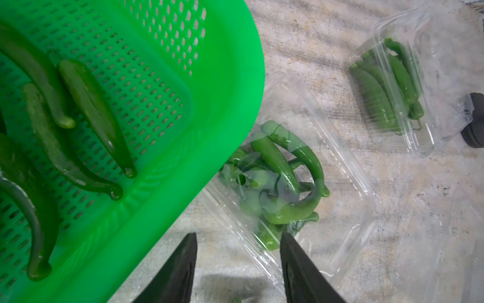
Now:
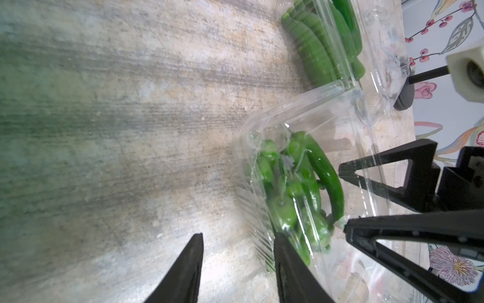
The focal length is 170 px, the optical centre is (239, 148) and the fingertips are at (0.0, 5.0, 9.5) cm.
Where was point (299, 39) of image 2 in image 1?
[364, 84]
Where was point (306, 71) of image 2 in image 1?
[367, 108]
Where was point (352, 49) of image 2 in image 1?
[411, 92]
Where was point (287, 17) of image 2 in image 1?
[355, 67]
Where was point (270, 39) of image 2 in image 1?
[340, 83]
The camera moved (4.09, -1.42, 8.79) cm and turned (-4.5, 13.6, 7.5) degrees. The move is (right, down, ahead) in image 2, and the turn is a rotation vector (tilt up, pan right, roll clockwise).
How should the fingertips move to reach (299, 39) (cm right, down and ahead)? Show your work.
Same point in image 1: (364, 84)
Lens distortion: small
With the camera's turn undone = (364, 84) rotated by (4.5, -13.6, -7.5) degrees = (304, 65)
Shift in y = 65 - 39 = 26 px
Pixels from centre = 65 - 148 = -83 px
Depth = (focal length × move down - pixels from centre × move ahead) / shift = (170 × (-1.42) - (-83) × 8.79) / 26 = (-241.4 - (-729.57)) / 26 = 488.17 / 26 = 18.8 cm
Right of the camera ≈ 6.7 cm
Down from the camera ≈ -11.3 cm
Offset = (right, down, depth) - fingertips = (6.7, -11.3, 18.8) - (0.0, 5.0, 9.5) = (6.7, -16.3, 9.3) cm
If I closed now, would that point be between the fingertips? no
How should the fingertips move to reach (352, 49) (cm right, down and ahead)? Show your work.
Same point in image 1: (411, 92)
Lens distortion: small
With the camera's turn undone = (411, 92) rotated by (4.5, -13.6, -7.5) degrees = (340, 71)
Shift in y = 71 - 49 = 22 px
Pixels from centre = 71 - 148 = -77 px
Depth = (focal length × move down - pixels from centre × move ahead) / shift = (170 × (-1.42) - (-77) × 8.79) / 22 = (-241.4 - (-676.83)) / 22 = 435.43 / 22 = 19.8 cm
Right of the camera ≈ 13.1 cm
Down from the camera ≈ -10.8 cm
Offset = (right, down, depth) - fingertips = (13.1, -10.8, 19.8) - (0.0, 5.0, 9.5) = (13.1, -15.8, 10.3) cm
If I closed now, would that point be between the fingertips? no
